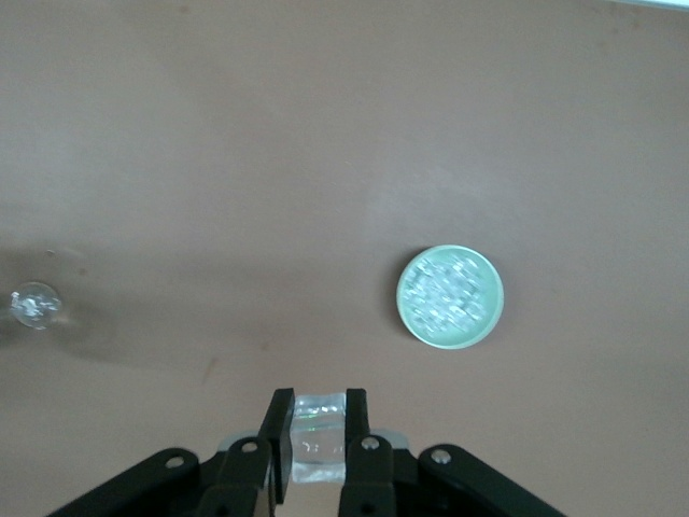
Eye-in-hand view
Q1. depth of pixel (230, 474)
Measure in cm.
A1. 10.4 cm

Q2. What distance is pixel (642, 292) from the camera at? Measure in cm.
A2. 58.6 cm

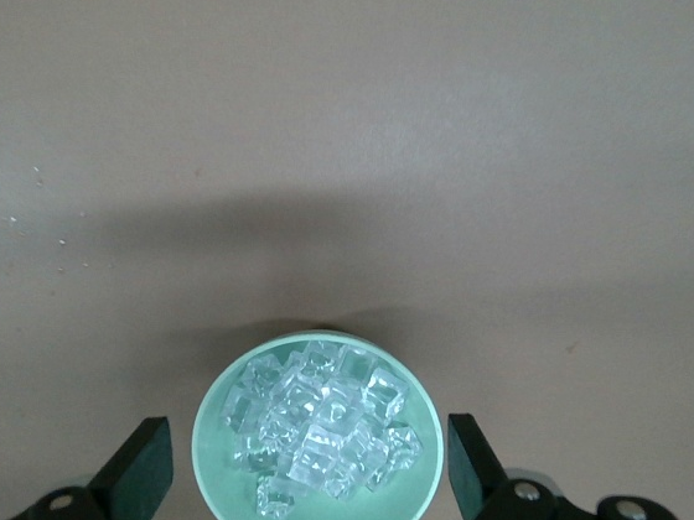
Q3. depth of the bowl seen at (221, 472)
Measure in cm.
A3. 27.3 cm

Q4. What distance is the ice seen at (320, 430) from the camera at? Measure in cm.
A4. 28.2 cm

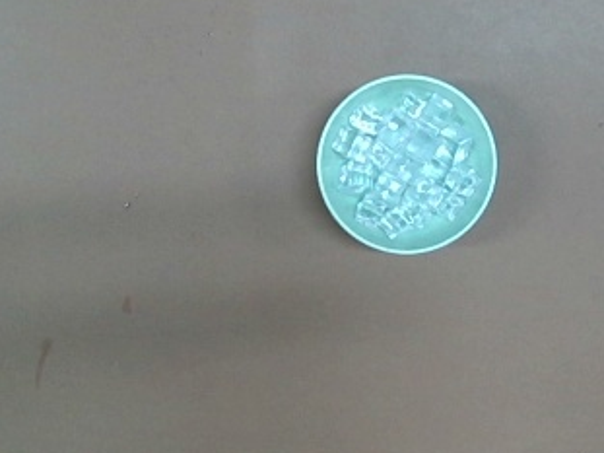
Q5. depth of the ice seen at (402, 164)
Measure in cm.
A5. 58.0 cm

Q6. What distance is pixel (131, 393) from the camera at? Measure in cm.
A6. 67.1 cm

